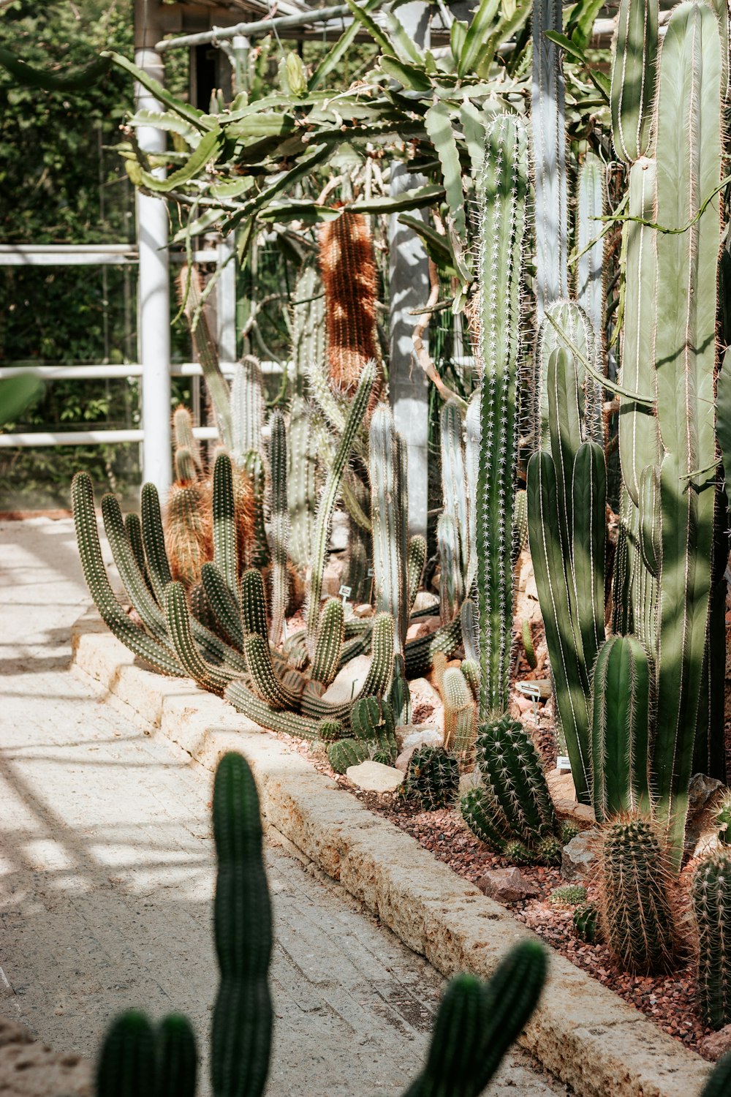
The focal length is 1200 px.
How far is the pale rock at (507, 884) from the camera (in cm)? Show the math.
Opposite edges: (476, 880), (538, 893)
Real span ≈ 15.2 cm
Span in the image = √((538 - 476)² + (893 - 880)²) = 63 px
Depth = focal length × real span / span in the image = 1200 × 15.2 / 63 = 289.5 cm
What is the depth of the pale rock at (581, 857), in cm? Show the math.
Opposite edges: (581, 831), (581, 879)
Real span ≈ 11.6 cm
Span in the image = 879 - 831 = 48 px
Depth = focal length × real span / span in the image = 1200 × 11.6 / 48 = 290.0 cm
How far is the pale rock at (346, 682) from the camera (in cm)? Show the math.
Opposite edges: (366, 655), (333, 703)
Real span ≈ 21.2 cm
Span in the image = √((366 - 333)² + (703 - 655)²) = 58 px
Depth = focal length × real span / span in the image = 1200 × 21.2 / 58 = 438.6 cm
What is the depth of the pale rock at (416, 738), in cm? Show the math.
Opposite edges: (396, 738), (442, 733)
Real span ≈ 15.0 cm
Span in the image = √((442 - 396)² + (738 - 733)²) = 46 px
Depth = focal length × real span / span in the image = 1200 × 15.0 / 46 = 391.3 cm
